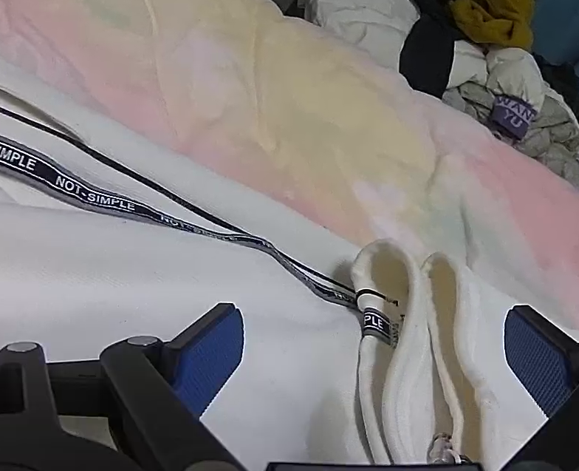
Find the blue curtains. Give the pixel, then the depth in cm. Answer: This photo doesn't show any blue curtains.
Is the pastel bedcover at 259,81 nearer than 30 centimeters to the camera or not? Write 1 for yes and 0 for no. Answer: 0
